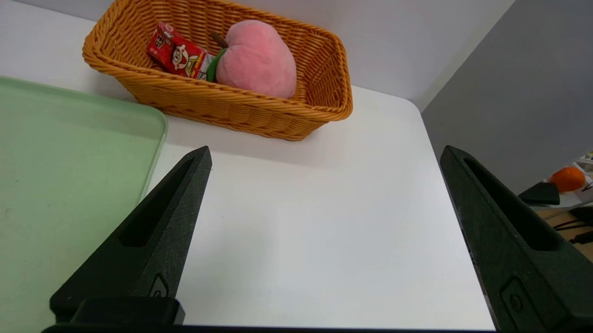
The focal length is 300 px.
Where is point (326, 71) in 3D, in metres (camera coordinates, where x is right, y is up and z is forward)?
(0.041, 0.142, 0.440)

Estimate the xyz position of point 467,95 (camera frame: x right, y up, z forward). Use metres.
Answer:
(0.335, 0.145, 0.595)

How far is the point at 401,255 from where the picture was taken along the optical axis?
358 mm

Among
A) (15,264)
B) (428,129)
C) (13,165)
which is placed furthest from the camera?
(428,129)

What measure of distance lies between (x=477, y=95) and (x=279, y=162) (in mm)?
454

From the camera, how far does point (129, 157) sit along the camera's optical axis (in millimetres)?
330

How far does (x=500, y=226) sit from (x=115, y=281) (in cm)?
9.4

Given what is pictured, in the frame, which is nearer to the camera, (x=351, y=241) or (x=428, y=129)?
(x=351, y=241)

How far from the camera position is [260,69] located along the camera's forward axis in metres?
0.356

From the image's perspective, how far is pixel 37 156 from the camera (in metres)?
0.302

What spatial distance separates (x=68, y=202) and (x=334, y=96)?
31.3 cm

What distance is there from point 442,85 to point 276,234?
436 mm

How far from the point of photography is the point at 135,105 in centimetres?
35.9

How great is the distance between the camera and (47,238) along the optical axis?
0.263 metres

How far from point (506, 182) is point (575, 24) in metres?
0.405

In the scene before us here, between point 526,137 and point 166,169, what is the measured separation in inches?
28.76

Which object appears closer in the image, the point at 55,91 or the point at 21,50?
the point at 55,91

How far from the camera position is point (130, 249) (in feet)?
0.229

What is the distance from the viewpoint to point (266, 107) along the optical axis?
32.5 centimetres

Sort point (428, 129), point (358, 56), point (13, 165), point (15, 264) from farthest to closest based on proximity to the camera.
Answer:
point (428, 129)
point (358, 56)
point (13, 165)
point (15, 264)

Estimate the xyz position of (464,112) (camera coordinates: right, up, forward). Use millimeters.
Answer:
(348, 118, 627)

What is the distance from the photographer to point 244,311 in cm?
27.4

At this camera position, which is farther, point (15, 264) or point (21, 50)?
point (21, 50)
